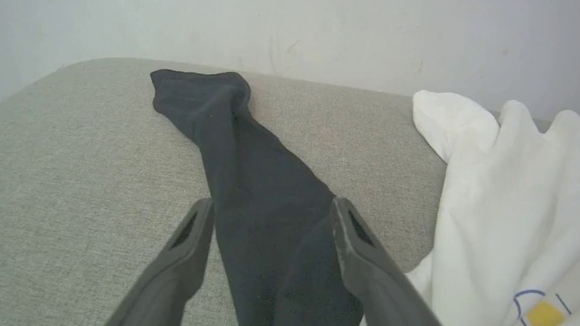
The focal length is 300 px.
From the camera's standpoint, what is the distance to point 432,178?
0.799ft

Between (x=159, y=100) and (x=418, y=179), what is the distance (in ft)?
0.83

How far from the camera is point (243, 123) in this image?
270 millimetres

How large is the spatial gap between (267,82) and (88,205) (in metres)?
0.25

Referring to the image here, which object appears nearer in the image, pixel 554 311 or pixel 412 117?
pixel 554 311

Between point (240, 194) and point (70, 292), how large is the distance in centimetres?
11.0

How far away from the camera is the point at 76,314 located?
0.487 ft

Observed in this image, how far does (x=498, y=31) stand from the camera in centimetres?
47.8

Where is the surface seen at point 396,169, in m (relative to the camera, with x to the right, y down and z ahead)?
(0.087, 0.006, 0.248)

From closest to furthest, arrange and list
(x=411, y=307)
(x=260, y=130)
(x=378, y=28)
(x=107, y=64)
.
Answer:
(x=411, y=307) < (x=260, y=130) < (x=107, y=64) < (x=378, y=28)

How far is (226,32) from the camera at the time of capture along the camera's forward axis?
537 millimetres

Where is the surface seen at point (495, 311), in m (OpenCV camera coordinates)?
(0.109, 0.079, 0.158)

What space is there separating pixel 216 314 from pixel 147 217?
0.08 m

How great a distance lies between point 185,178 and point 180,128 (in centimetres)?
6.5

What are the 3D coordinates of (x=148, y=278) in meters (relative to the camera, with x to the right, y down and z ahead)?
(-0.034, 0.028, 0.070)

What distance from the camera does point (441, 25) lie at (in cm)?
48.3

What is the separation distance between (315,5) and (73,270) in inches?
19.04

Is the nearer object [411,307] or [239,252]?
[411,307]

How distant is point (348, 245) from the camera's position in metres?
0.08

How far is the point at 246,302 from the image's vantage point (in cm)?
15.5

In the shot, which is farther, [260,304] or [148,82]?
[148,82]

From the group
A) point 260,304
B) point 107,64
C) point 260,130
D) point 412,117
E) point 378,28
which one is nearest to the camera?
point 260,304

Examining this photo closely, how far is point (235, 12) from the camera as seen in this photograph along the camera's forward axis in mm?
513
